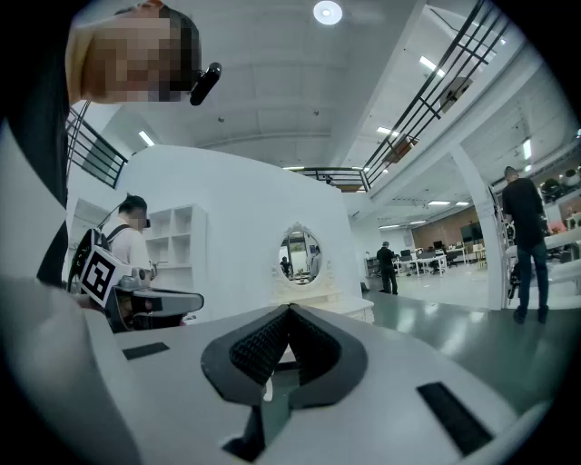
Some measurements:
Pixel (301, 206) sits 60.8 in from the camera.
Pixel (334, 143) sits 169.5 in from the camera.
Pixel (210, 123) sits 125.6 in from the camera.
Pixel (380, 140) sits 154.4 in from the camera.
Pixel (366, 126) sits 140.0 in from the camera.
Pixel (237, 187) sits 61.1 in from the camera.
